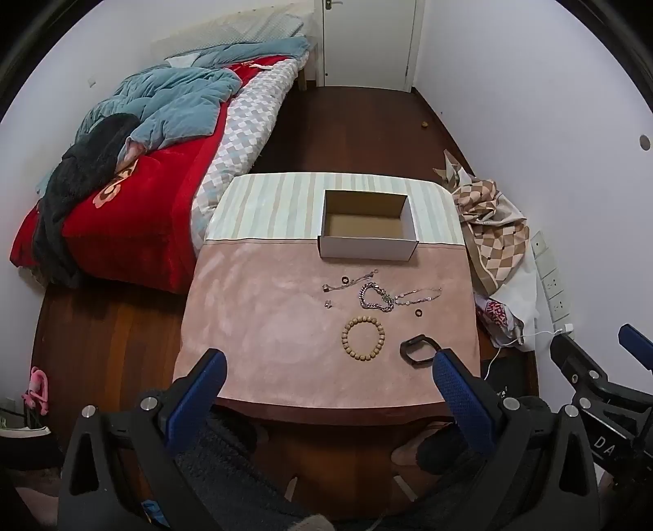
camera range to the spot at pixel (312, 462) = 65.6 cm
which farther the spot at pixel (432, 154) vs the spot at pixel (510, 329) = the spot at pixel (432, 154)
far object the spot at pixel (439, 284) vs the spot at pixel (312, 212) = the spot at pixel (312, 212)
the spot at pixel (278, 139) camera depth = 144.1 cm
